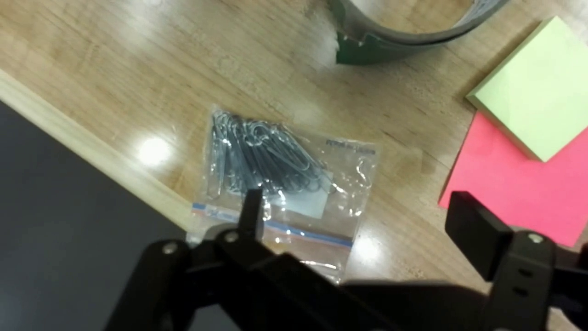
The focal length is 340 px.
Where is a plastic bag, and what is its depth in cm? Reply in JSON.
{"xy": [311, 169], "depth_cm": 20.3}
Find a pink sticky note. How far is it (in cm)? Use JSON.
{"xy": [531, 191], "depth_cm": 18.7}
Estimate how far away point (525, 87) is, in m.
0.17
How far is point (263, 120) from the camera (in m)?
0.20
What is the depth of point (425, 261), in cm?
20.8
